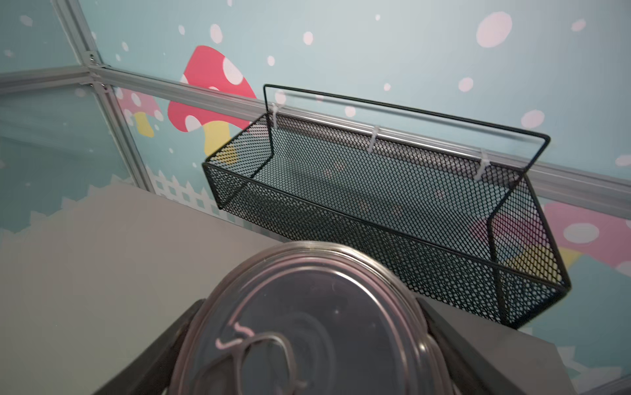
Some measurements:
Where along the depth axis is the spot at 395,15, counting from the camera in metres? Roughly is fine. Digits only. 0.28
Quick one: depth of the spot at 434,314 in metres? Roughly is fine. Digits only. 0.09
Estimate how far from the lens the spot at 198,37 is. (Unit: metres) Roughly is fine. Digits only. 0.41
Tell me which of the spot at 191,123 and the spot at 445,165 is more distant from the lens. spot at 191,123
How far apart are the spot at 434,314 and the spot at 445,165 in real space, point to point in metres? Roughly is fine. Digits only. 0.26
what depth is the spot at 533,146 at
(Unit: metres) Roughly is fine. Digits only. 0.28
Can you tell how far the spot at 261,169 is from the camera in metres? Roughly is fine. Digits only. 0.39
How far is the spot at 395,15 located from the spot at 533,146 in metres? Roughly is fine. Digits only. 0.23
